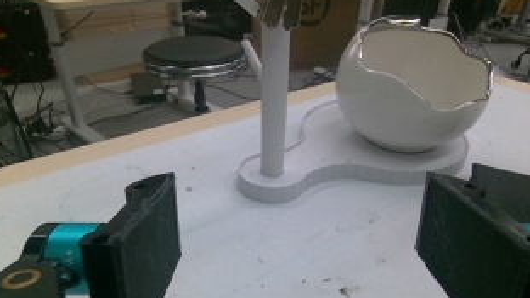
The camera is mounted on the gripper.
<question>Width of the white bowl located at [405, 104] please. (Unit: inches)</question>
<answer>About 4.9 in</answer>
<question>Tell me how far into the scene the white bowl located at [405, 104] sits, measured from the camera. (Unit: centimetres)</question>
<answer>About 29.2 cm</answer>
